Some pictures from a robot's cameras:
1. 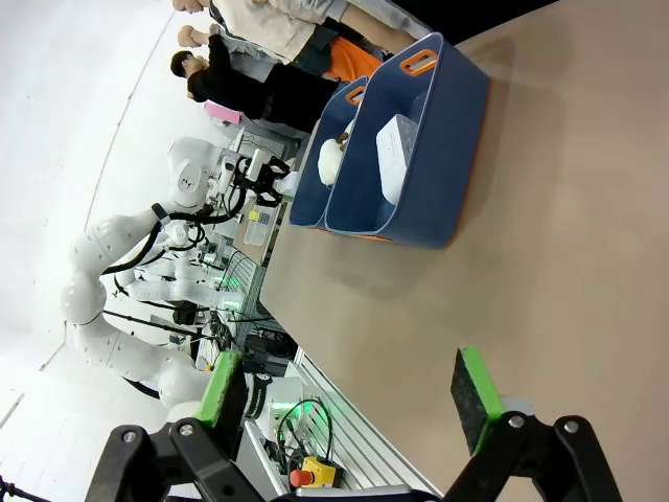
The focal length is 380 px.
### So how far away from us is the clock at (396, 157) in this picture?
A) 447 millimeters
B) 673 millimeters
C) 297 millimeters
A

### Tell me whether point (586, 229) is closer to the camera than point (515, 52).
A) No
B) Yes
B

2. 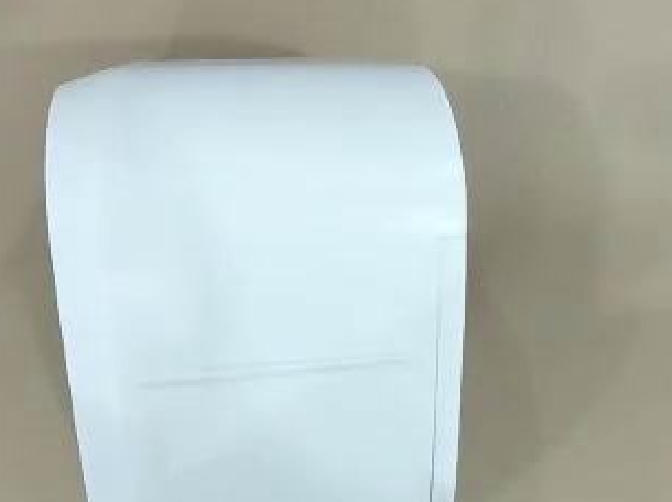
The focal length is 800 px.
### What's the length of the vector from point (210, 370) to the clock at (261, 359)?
6 millimeters

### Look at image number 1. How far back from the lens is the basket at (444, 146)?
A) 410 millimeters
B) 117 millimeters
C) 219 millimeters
A

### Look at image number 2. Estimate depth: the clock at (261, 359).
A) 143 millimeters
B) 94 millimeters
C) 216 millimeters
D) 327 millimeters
B

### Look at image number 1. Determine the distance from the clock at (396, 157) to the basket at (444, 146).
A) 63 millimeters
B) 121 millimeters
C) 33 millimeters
A

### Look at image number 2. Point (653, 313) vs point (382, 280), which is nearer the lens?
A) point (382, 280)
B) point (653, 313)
A

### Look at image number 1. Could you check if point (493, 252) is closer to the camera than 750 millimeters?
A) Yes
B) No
A

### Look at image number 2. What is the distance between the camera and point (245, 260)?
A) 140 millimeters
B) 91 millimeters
B

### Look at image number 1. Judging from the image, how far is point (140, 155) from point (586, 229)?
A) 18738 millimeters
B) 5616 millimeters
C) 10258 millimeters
B

